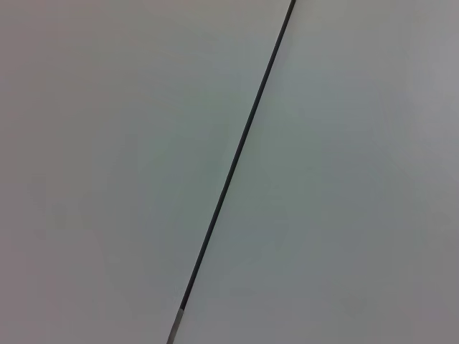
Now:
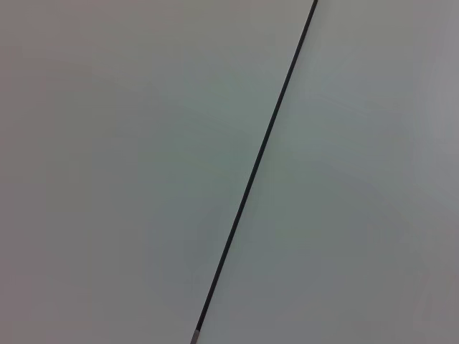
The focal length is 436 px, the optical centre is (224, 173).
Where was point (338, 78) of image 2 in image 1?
[331, 41]
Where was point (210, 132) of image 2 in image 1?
[193, 99]
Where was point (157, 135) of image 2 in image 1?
[135, 101]
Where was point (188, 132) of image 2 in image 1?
[170, 99]
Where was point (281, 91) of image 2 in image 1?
[270, 55]
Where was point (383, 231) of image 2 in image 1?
[377, 204]
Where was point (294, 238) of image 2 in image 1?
[283, 212]
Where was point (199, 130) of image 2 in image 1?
[181, 97]
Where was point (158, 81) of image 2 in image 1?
[136, 42]
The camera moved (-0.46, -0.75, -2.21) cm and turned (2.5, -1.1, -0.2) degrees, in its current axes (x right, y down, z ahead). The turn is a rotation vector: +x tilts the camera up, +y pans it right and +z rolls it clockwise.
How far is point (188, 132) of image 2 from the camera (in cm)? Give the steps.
Same point in image 1: (170, 99)
Lens distortion: small
With the camera's turn undone = (170, 99) rotated by (-2.5, 1.1, 0.2) degrees = (179, 118)
Parallax in y = 118 − 132 = -14 px
Pixels from centre = 118 − 173 = -55 px
Depth = (focal length × move down − pixels from centre × move ahead) ÷ parallax = (436 × (-0.75) − (-55) × (-2.21)) ÷ (-14) = (-327 − 121.55) ÷ (-14) = -448.55 ÷ (-14) = 32.0 cm
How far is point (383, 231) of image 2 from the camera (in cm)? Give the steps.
Same point in image 1: (377, 204)
Lens distortion: small
With the camera's turn undone = (377, 204) rotated by (-2.5, 1.1, 0.2) degrees = (387, 224)
Parallax in y = 224 − 231 = -7 px, too small to triangulate
Depth ≈ 34.7 cm
